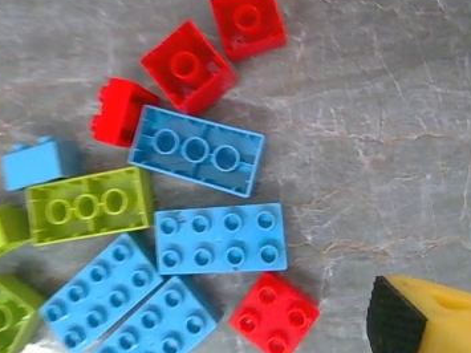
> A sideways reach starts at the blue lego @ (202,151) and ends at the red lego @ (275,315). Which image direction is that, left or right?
right
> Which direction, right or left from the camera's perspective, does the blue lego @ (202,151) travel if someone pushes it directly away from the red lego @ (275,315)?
left
